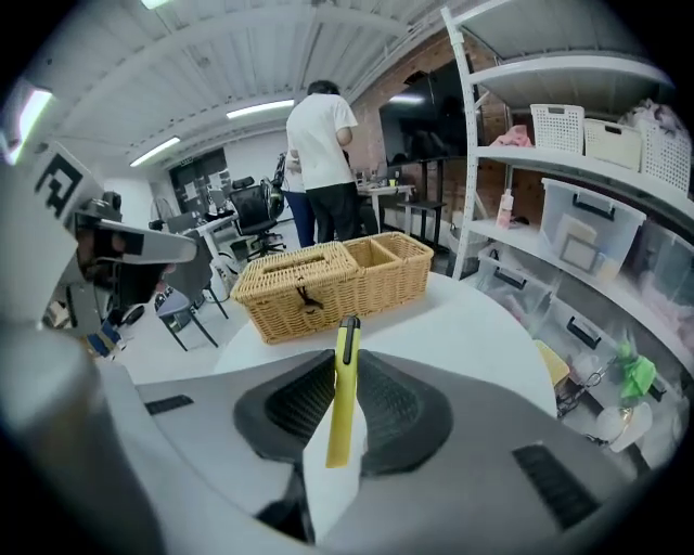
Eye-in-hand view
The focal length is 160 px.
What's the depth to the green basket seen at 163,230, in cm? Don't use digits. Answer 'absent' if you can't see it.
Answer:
absent
What's the distance from my viewpoint to the basket seen at 325,282, in cm? Don't use digits. Answer 'absent' if you can't see it.
Answer:
Twenty-one centimetres.
